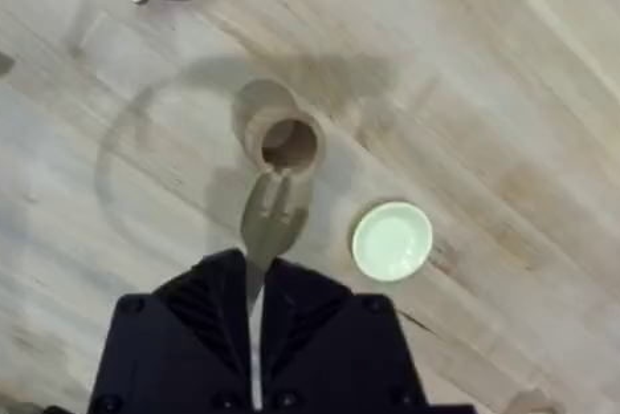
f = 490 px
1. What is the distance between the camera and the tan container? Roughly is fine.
approximately 40 cm
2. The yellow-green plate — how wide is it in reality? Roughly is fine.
approximately 8 cm
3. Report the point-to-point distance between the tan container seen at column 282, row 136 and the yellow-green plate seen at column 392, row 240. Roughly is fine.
approximately 16 cm
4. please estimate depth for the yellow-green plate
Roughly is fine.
approximately 47 cm
